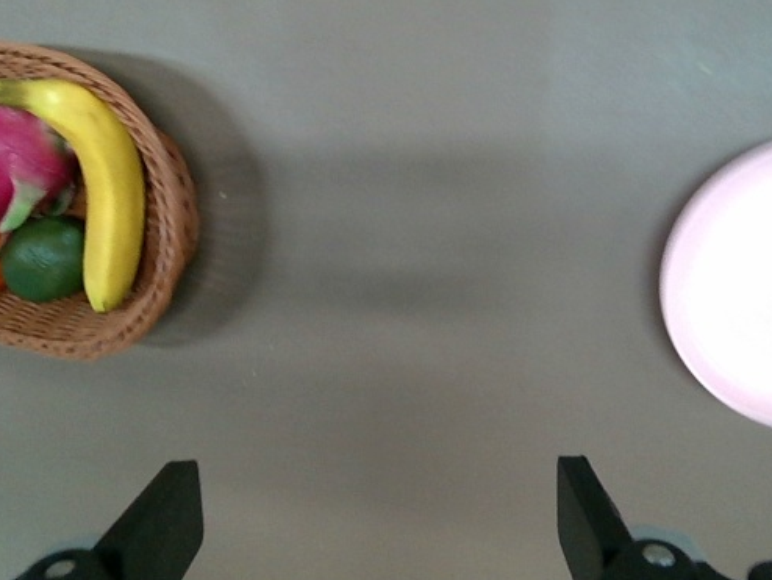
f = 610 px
Input: Along the gripper's pointing direction, how far is the fingertip plane from the banana at pixel <80, 118>? Tell me briefly.
Output: It's 0.287m.
Input: Relative to the claw's center line in the wrist camera, how far up or down is the banana at pixel <80, 118>? Tell me briefly.
Output: That's 0.122m up, gripper frame.
Input: Gripper needs to go left or right to reach the banana at pixel <80, 118>? Tell me briefly.
Output: The answer is left.
